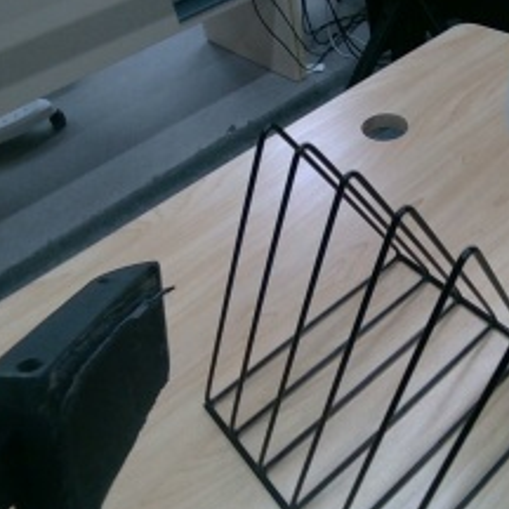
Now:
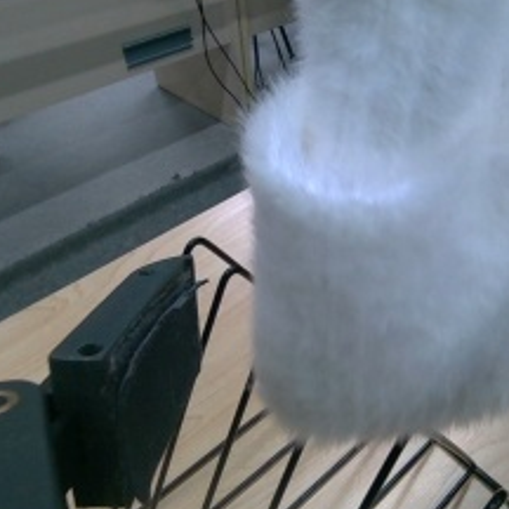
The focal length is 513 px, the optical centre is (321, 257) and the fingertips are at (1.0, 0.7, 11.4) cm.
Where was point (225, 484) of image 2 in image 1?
[298, 368]
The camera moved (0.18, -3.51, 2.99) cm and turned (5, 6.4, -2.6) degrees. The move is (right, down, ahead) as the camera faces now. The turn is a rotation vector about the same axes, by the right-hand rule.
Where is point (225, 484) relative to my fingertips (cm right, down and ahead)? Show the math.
In image 1: (298, 368)
Lens distortion: small
With the camera's turn undone = (298, 368) rotated by (-5, -6.4, 2.6) degrees = (233, 415)
Shift in y = 415 - 484 = -69 px
Pixels from centre = 415 - 257 = 158 px
Depth = (focal length * move down - pixels from centre * move ahead) / shift = (513 * (-3.51) - 158 * 2.99) / (-69) = (-1800.63 - 472.42) / (-69) = -2273.05 / (-69) = 32.9 cm
Right of the camera = (x - centre x) * depth / focal length = (225 - 321) * 32.9 / 513 = -6.2 cm
Down from the camera = (y - centre y) * depth / focal length = (484 - 257) * 32.9 / 513 = 14.6 cm
From the fingertips = (right, down, depth) - fingertips = (-6.2, 14.6, 32.9) - (1.0, 0.7, 11.4) = (-7.2, 13.9, 21.5) cm
If I closed now, would that point be between the fingertips? no
